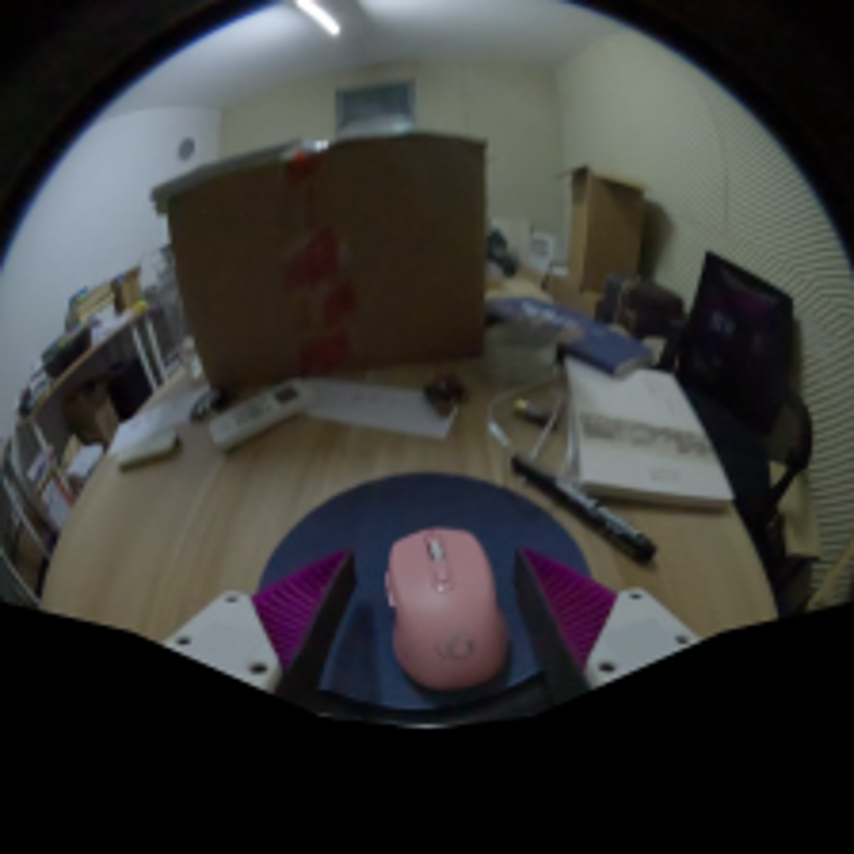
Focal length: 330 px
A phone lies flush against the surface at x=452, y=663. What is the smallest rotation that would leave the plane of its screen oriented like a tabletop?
34 degrees
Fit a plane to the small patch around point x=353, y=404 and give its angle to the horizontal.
1 degree
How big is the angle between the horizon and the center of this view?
37 degrees
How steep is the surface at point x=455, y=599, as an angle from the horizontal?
2 degrees
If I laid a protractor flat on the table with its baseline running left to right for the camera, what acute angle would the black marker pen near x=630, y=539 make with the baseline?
50 degrees
